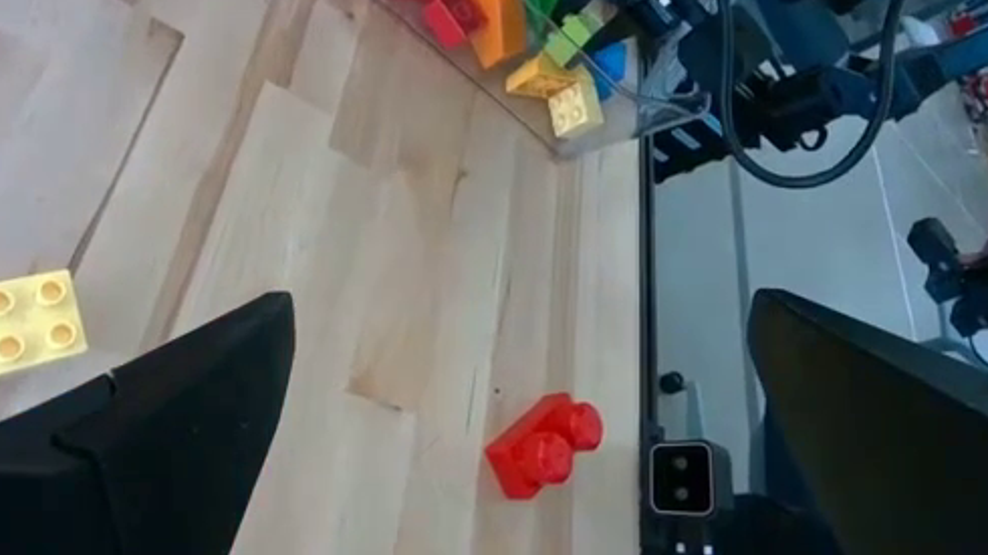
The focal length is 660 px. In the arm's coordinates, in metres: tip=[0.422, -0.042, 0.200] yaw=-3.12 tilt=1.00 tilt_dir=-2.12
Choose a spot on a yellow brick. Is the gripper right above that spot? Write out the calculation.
Yellow brick: pixel (25, 329)
Spot straight below the gripper: (150, 424)
Offset right in the picture ≈ -0.052 m
Offset up in the picture ≈ 0.026 m
Picture right, in the arm's axes = (cos(yaw), sin(yaw)) = (cos(-3.12), sin(-3.12)) = (-1.000, -0.022)
Picture up, in the arm's axes = (-sin(yaw), cos(yaw)) = (0.022, -1.000)
Move = offset right * picture right + offset up * picture up = -0.052 * (-1.000, -0.022) + 0.026 * (0.022, -1.000) = (0.053, -0.025) m
New position = tip + move = (0.422, -0.042) + (0.053, -0.025) = (0.475, -0.067) m
Length of the move = sqrt(0.053^2 + (-0.025)^2) = 0.059 m
Lined up (within 0.02 m)? 0.059 >= 0.02, so no
